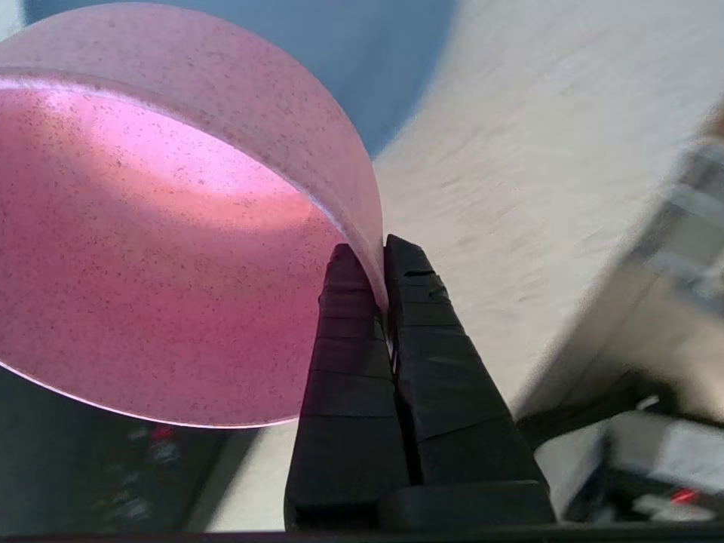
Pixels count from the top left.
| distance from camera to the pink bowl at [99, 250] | 0.166 m |
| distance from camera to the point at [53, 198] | 0.153 m |
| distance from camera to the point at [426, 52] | 0.203 m |
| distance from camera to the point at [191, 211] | 0.176 m |
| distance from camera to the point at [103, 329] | 0.164 m |
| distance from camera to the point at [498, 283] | 0.222 m |
